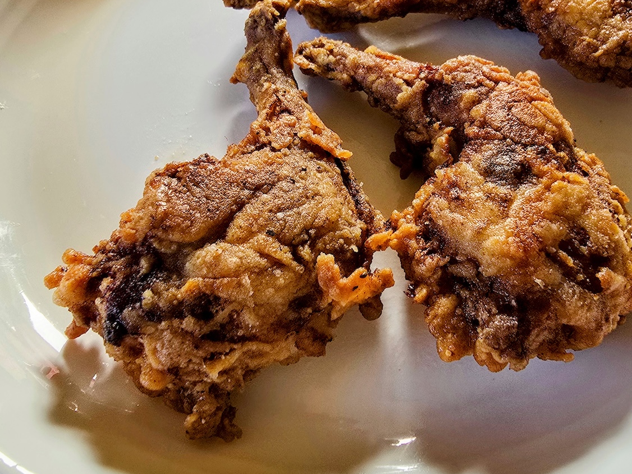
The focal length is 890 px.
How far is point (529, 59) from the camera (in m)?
0.297
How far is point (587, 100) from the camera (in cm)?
28.4
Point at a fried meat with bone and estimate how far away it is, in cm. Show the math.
Position in the image: (233, 253)
Opposite edges: (147, 391), (317, 116)
Size in pixels = √((317 - 147)² + (391 - 116)²) = 323 px
Real size ≈ 8.0 cm
Depth = focal length × real size / size in pixels = 890 × 8.0 / 323 = 22.0 cm
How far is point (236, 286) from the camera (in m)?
0.214
